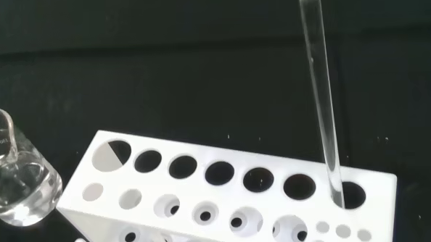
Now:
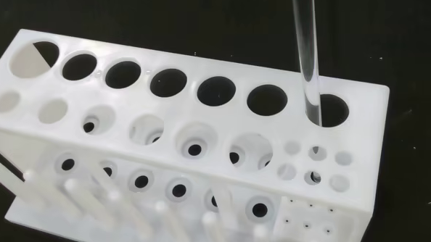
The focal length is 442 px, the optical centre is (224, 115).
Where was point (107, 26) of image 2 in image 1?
[155, 114]
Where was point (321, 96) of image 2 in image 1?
[343, 183]
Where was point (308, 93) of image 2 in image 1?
[332, 181]
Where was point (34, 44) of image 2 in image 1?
[109, 143]
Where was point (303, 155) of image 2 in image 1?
[331, 233]
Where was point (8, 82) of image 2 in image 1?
[92, 175]
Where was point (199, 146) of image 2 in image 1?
[239, 219]
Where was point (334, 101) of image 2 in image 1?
[353, 187]
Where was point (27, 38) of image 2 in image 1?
[104, 138]
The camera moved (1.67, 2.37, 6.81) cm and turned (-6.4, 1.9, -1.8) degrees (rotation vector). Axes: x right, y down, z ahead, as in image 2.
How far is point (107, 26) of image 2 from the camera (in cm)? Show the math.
Match in image 1: (155, 114)
Lens distortion: small
Corrected for the turn = (155, 114) rotated by (6.4, -1.9, 1.8) degrees = (140, 62)
Disparity in y = 62 − 26 = 36 px
Pixels from centre = 62 − 115 = -53 px
Depth = (focal length × move down − pixels from centre × move ahead) ÷ disparity = (442 × 2.37 − (-53) × 6.81) ÷ 36 = (1047.54 − (-360.93)) ÷ 36 = 1408.47 ÷ 36 = 39.1 cm
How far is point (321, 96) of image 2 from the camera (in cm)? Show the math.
Match in image 1: (343, 183)
Lens distortion: small
Corrected for the turn = (343, 183) rotated by (6.4, -1.9, 1.8) degrees = (325, 136)
Disparity in y = 136 − 96 = 40 px
Pixels from centre = 136 − 115 = 21 px
Depth = (focal length × move down − pixels from centre × move ahead) ÷ disparity = (442 × 2.37 − 21 × 6.81) ÷ 40 = (1047.54 − 143.01) ÷ 40 = 904.53 ÷ 40 = 22.6 cm
